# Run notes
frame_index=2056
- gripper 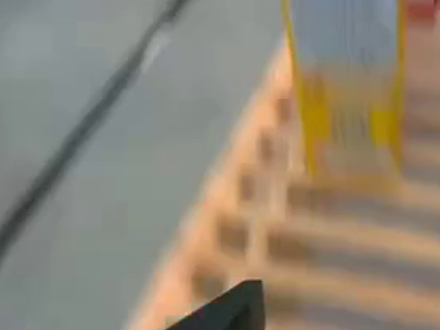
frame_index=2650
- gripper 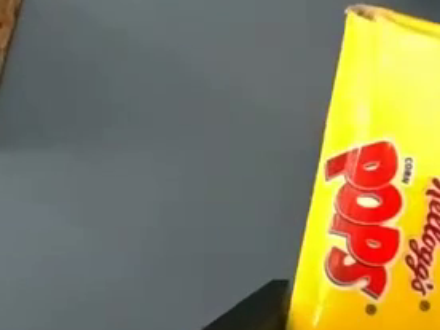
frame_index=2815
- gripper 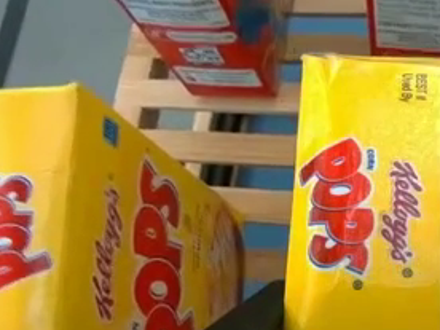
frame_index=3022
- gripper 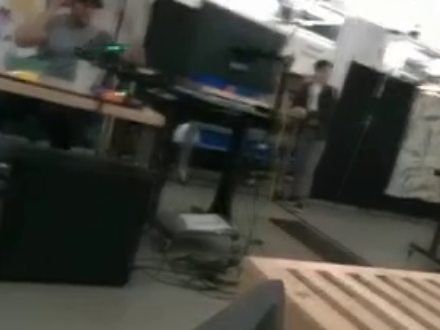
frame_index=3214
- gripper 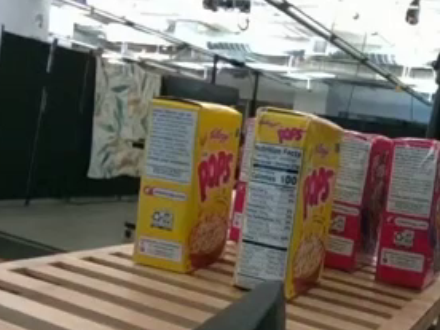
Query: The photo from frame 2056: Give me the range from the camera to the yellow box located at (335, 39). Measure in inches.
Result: 7.2
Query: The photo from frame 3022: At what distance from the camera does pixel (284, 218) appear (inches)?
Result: 183.9
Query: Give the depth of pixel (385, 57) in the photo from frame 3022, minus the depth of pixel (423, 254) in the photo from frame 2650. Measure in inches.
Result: 207.5
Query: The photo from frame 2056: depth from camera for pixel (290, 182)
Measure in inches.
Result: 9.6
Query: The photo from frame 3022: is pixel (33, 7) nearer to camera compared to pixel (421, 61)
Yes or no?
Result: Yes
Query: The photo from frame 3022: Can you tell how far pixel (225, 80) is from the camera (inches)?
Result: 126.6
